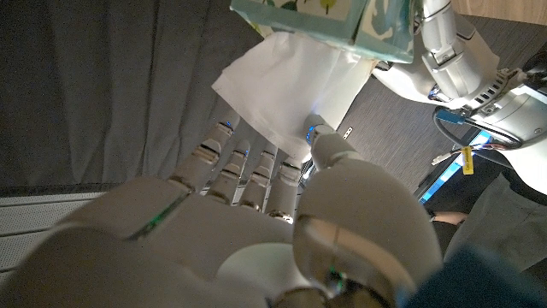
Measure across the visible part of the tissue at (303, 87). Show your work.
True size: about 7.5 cm
Edges: (251, 49), (343, 117)
Size in pixels = sqrt((343 - 251)^2 + (117 - 49)^2) = 114 px
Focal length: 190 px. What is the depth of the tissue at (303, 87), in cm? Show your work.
Depth = focal length * true size / size in pixels = 190 * 7.5 / 114 = 12.5 cm
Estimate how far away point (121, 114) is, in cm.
51.9
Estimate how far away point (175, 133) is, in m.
0.624
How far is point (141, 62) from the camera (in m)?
0.478
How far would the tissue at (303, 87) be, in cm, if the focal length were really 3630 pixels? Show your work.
Depth = focal length * true size / size in pixels = 3630 * 7.5 / 114 = 238.8 cm
